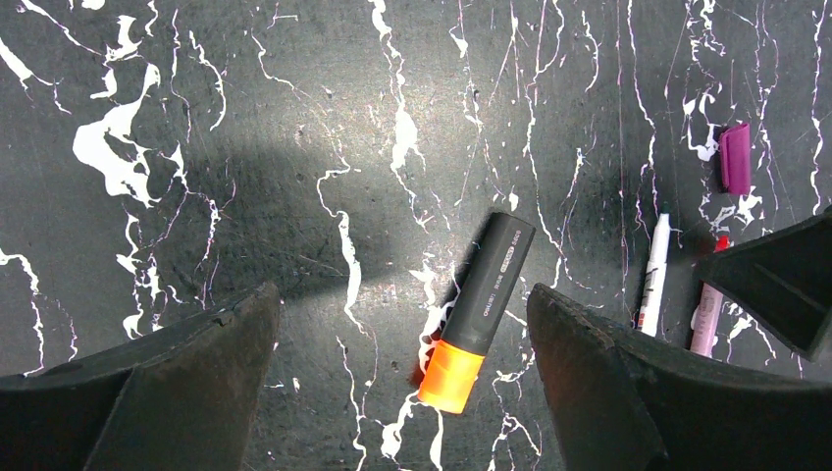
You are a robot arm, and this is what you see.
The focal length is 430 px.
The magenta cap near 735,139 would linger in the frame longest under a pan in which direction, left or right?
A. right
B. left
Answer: A.
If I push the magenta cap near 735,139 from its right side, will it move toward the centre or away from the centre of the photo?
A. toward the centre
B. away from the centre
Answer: A.
